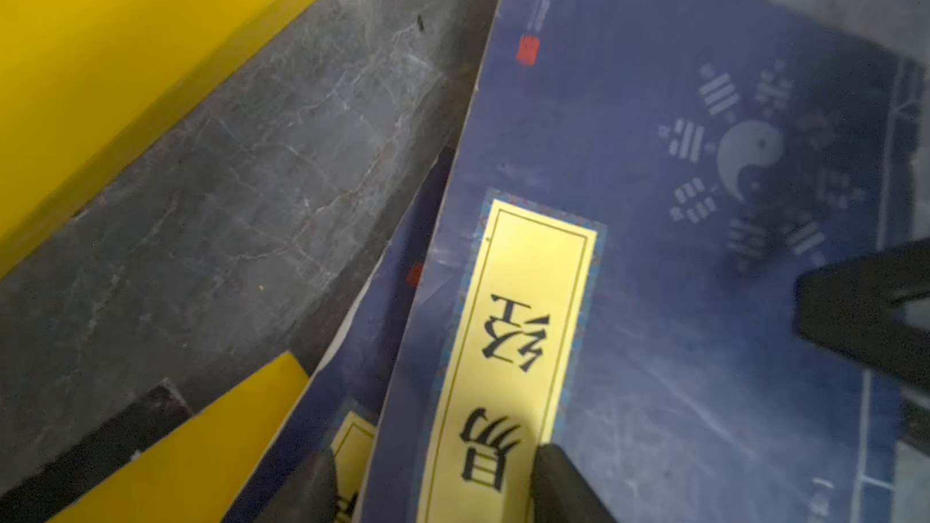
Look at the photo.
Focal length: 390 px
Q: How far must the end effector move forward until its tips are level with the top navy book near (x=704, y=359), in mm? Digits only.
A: 20
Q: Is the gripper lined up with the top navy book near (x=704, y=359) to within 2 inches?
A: no
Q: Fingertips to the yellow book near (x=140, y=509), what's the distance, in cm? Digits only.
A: 7.3
